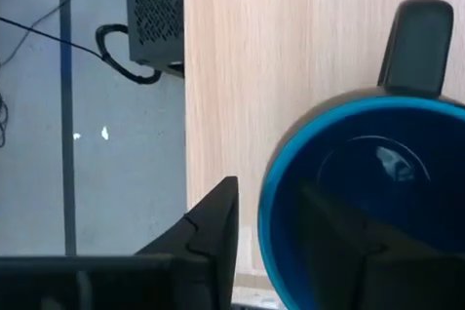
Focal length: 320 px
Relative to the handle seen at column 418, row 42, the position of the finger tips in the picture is lower.
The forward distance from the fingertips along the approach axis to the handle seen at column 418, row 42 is 1.3 centimetres.
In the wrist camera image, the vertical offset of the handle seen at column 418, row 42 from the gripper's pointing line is 5.0 centimetres up.
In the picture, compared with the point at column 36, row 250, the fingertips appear higher.
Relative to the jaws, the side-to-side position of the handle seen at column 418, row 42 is 5.0 centimetres to the right.
